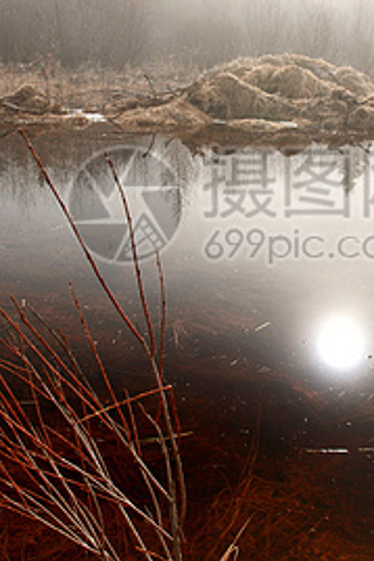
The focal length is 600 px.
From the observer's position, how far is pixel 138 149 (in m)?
9.74

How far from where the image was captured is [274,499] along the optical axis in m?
2.40

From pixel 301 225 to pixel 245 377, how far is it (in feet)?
9.38

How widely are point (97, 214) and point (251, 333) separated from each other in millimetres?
2861

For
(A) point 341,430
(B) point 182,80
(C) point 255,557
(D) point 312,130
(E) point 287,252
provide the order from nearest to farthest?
(C) point 255,557 < (A) point 341,430 < (E) point 287,252 < (D) point 312,130 < (B) point 182,80

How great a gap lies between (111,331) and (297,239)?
2280 millimetres

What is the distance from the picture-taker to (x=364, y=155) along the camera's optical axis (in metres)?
9.61

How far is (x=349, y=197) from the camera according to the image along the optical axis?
6.79m

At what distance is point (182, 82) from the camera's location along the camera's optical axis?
19100mm

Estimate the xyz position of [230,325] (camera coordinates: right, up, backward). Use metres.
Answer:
(0.28, -0.26, -3.77)

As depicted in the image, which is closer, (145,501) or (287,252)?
(145,501)

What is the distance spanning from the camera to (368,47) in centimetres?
2240

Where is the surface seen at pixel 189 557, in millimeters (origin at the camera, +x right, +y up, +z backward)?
(19, -902, -2144)

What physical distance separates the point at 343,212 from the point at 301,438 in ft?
12.8

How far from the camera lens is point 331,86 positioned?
14.2 metres

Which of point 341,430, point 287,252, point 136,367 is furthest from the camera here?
point 287,252

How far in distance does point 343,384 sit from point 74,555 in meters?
1.54

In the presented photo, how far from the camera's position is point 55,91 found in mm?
16294

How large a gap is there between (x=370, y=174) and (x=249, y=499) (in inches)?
257

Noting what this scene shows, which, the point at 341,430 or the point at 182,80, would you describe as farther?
the point at 182,80

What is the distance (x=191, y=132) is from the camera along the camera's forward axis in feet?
39.1

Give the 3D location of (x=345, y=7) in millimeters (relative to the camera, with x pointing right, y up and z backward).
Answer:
(10002, 17220, -35446)

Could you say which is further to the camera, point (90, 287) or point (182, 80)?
point (182, 80)
